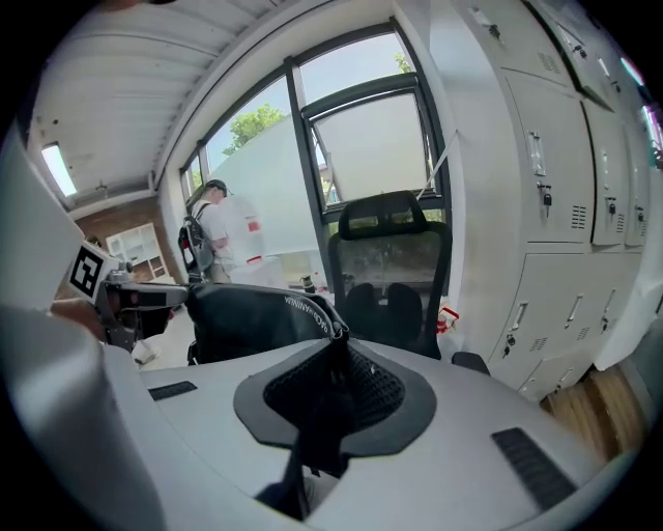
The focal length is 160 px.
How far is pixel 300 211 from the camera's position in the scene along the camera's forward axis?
1257mm

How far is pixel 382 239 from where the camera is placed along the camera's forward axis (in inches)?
24.38

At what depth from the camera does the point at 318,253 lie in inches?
53.19

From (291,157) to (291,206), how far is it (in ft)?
1.369

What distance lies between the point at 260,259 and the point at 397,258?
0.874m

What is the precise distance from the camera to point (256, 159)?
1.242 metres

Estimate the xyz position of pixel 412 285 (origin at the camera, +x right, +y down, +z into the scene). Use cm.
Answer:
(28.1, 7.7, 54.4)

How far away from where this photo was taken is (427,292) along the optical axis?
1.684 feet

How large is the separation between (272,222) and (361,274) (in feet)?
3.786

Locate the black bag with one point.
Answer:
(254, 317)

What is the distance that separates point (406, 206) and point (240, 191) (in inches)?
67.35

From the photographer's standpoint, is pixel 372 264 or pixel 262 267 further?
pixel 262 267

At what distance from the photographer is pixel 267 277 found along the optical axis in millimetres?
1005

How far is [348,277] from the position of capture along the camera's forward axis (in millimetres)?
685

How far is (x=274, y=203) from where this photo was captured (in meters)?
1.342

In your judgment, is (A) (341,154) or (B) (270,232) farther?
(B) (270,232)

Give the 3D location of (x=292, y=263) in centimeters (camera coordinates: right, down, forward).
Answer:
(-44.8, -0.9, 154.5)
